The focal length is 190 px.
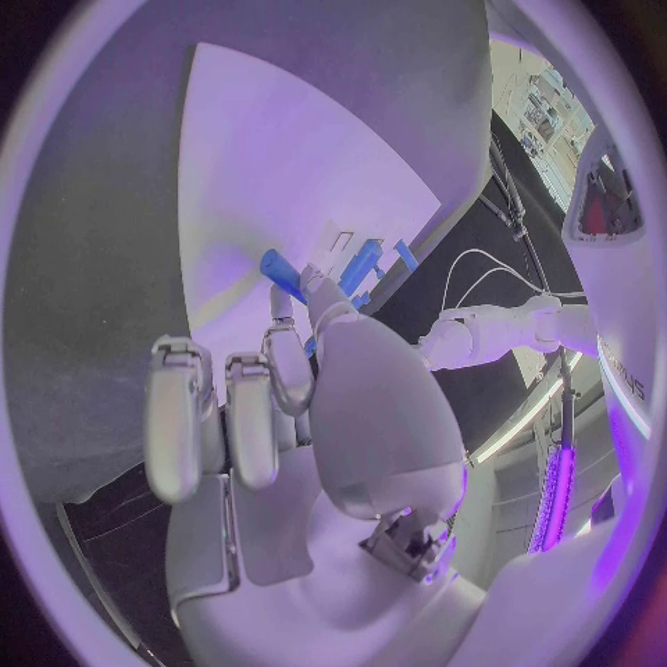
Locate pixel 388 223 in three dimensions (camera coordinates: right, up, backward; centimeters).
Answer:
(7.3, 10.5, -20.4)

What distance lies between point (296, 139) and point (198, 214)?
0.181ft

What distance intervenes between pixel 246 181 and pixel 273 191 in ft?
0.06

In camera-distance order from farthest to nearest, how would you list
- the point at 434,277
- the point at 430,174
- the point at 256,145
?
the point at 434,277 > the point at 430,174 > the point at 256,145

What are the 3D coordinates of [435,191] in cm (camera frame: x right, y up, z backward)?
(16.0, 16.7, -22.0)

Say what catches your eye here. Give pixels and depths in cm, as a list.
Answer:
- board [266, 167]: 7.5 cm

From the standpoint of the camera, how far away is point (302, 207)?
11.2 centimetres

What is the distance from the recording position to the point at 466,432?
89.7 centimetres

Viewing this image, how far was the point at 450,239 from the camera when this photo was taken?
619 millimetres

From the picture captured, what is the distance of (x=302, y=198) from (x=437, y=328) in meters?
0.38

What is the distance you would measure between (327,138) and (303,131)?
0.054ft

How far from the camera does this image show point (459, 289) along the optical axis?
2.182 feet

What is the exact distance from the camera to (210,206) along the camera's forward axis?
2.78 inches

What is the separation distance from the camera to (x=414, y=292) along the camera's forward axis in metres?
0.78

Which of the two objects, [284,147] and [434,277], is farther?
[434,277]

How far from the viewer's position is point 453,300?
689 millimetres

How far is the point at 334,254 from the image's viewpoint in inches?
6.35

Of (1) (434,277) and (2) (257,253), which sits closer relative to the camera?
(2) (257,253)
